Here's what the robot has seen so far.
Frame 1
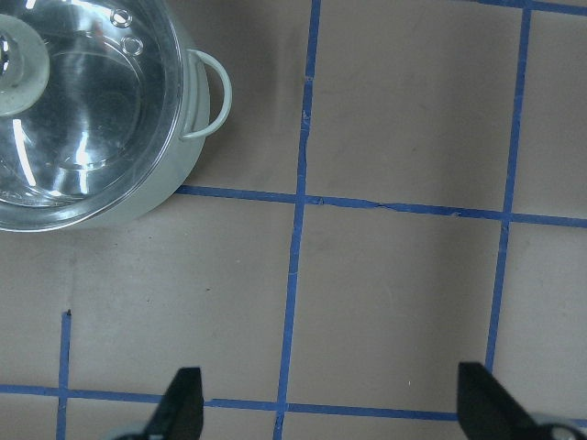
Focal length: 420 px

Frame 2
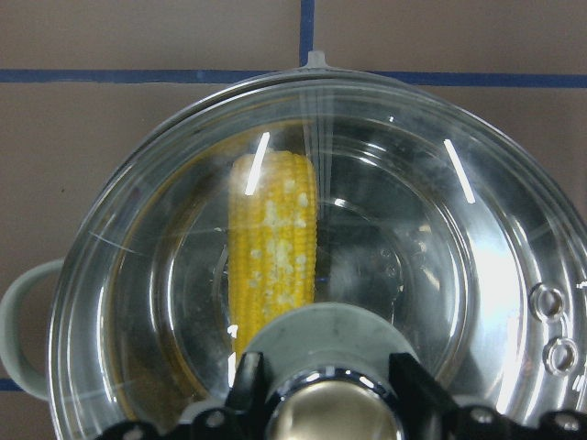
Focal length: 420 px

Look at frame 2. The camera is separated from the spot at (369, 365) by 5.3 in.
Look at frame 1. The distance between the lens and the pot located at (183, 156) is 15.1 in.
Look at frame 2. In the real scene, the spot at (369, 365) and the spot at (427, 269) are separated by 5.1 in, point to point.
